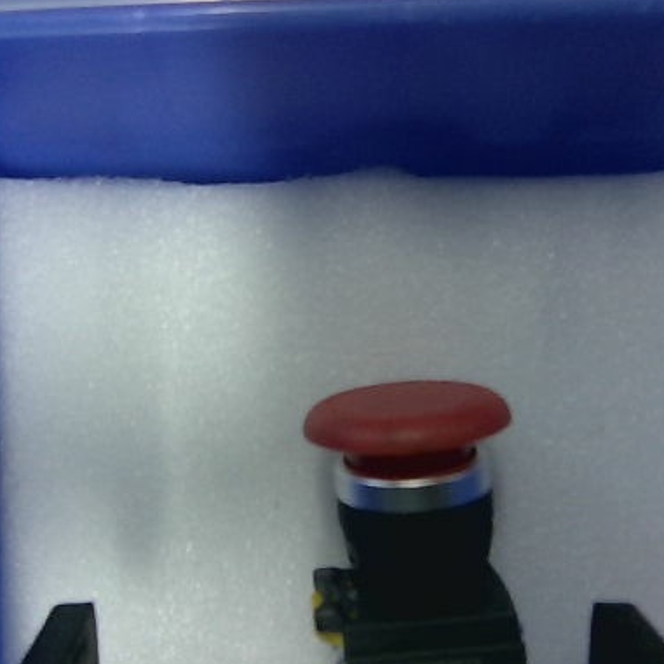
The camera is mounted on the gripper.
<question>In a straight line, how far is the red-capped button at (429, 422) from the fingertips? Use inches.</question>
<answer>1.9 in</answer>
